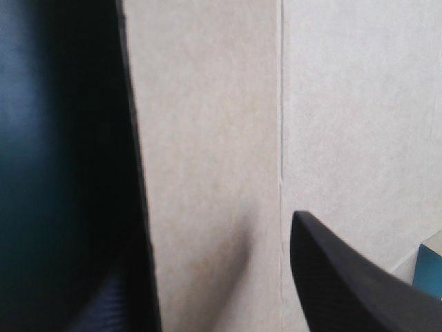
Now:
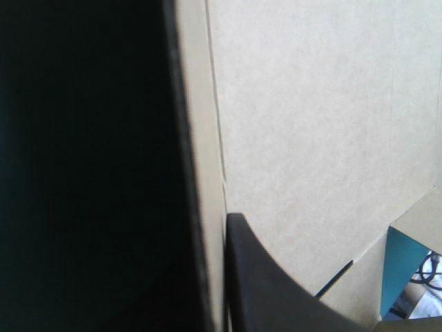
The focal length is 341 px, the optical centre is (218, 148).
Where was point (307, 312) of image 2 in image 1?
on the gripper
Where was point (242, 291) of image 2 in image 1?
on the gripper
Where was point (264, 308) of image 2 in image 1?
on the gripper
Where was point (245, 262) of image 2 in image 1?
on the gripper
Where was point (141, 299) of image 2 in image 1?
on the gripper
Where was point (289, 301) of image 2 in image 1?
on the gripper
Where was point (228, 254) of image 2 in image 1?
on the gripper
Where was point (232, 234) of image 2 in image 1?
on the gripper
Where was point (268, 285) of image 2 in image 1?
on the gripper
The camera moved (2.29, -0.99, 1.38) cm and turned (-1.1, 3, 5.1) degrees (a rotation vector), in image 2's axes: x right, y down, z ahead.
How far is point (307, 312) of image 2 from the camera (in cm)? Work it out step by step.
Same point in image 1: it moves with the camera, so can't triangulate
Depth ≈ 6.3 cm
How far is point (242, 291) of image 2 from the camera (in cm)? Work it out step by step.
Same point in image 1: it moves with the camera, so can't triangulate
Depth ≈ 7.2 cm
